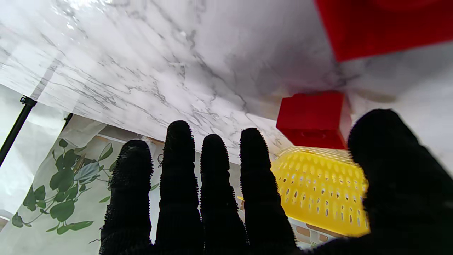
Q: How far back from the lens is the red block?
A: It's roughly 9.8 cm from the lens.
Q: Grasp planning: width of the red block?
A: 3.1 cm
